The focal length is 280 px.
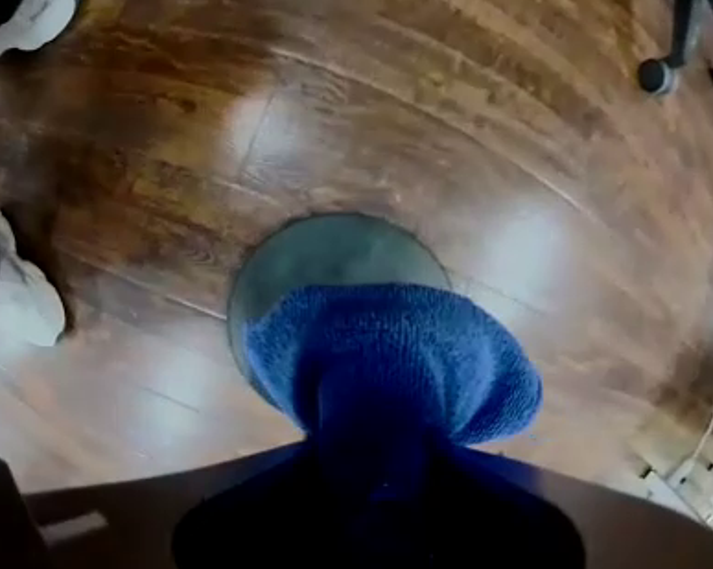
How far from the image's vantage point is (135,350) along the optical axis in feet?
1.135

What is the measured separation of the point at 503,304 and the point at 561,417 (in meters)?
0.285

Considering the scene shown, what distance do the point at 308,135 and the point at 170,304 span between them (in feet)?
0.891

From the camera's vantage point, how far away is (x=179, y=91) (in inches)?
10.98

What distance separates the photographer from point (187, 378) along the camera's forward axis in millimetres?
357

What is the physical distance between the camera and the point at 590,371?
0.384 metres

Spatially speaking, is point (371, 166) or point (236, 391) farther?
point (236, 391)

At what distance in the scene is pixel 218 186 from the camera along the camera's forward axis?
0.307 m

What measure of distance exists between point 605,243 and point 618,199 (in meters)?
0.076

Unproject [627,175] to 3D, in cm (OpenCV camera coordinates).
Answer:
(42.4, -18.6, 31.4)

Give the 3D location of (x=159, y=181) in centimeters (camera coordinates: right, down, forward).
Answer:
(-24.2, -12.8, 30.1)

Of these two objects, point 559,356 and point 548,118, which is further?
point 559,356

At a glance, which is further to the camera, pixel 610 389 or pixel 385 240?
pixel 610 389

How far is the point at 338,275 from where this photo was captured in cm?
32.4

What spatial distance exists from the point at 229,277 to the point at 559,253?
0.444m

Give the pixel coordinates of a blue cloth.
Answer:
(391, 372)

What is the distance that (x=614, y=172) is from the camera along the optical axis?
1.029 feet

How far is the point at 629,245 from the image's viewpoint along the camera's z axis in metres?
0.338
